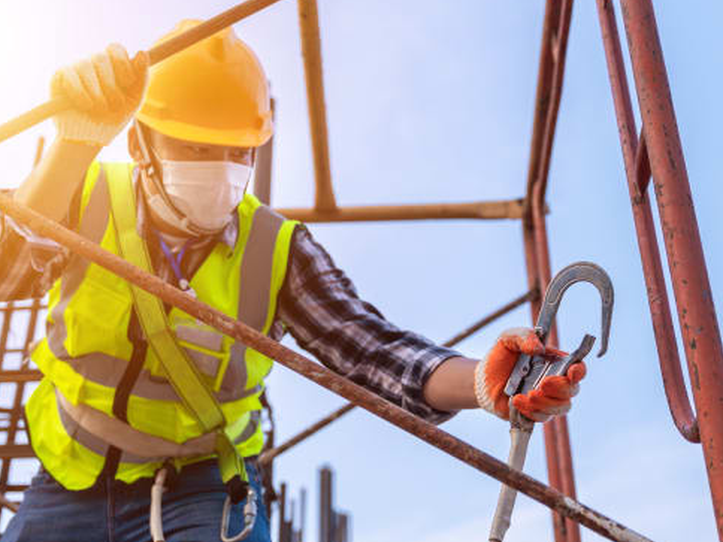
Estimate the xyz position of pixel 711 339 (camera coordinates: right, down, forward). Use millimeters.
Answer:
(586, 115, 1386)

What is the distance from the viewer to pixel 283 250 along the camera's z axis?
9.35 ft

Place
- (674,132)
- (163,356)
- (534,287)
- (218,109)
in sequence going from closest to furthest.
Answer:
(674,132) → (163,356) → (218,109) → (534,287)

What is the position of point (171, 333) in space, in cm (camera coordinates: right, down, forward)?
(-56, 19, 249)

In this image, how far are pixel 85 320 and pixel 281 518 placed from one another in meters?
5.59

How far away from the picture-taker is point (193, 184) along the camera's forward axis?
272cm

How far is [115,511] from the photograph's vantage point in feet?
8.20

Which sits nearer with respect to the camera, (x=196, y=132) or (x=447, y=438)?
(x=447, y=438)

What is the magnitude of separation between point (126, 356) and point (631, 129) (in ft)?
5.21

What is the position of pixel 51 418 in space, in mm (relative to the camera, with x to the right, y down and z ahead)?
(-969, 463, 2649)

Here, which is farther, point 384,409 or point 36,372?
point 36,372

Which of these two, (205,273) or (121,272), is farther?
(205,273)

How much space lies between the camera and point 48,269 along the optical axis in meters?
2.53

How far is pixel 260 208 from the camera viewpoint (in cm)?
297

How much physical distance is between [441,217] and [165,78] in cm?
220

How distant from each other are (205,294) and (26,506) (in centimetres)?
82

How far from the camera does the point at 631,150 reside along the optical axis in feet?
6.68

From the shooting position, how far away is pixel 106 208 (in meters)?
2.70

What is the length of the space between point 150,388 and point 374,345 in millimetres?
686

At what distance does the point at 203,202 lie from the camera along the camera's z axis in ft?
8.77

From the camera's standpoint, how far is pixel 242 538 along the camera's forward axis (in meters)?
2.43

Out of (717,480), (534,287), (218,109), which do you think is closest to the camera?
(717,480)

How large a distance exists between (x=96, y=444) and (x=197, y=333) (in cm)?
45
